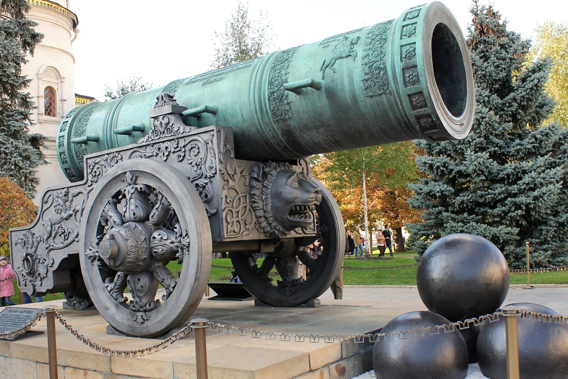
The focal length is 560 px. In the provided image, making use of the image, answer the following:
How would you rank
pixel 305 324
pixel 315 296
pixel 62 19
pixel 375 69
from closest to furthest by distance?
1. pixel 375 69
2. pixel 305 324
3. pixel 315 296
4. pixel 62 19

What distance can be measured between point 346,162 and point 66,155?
1790 cm

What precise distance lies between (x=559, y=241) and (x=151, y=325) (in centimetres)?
1129

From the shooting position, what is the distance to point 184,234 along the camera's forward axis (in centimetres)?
411

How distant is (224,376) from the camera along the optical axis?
128 inches

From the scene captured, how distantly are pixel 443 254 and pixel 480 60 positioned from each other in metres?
10.7

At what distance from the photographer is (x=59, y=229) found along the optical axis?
17.7ft

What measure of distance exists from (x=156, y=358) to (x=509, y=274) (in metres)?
2.48

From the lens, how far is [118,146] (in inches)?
213

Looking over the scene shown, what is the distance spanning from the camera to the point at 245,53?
24754 mm

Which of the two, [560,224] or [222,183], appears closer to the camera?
[222,183]

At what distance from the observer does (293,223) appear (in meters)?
4.71

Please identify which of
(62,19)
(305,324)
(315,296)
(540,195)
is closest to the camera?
(305,324)

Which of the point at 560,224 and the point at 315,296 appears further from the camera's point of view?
the point at 560,224

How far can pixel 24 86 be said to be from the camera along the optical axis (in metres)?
15.7

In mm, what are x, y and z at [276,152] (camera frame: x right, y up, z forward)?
(-60, 304, 4609)

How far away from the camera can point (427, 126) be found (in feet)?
12.5

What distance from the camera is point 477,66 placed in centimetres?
1346

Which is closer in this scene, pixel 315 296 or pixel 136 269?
pixel 136 269

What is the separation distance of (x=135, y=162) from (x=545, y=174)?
1047 cm

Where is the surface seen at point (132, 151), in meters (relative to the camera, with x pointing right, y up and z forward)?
(-1.30, 0.32, 4.84)

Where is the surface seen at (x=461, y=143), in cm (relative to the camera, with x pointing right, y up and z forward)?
(413, 106, 1306)

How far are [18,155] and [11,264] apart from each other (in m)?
10.2
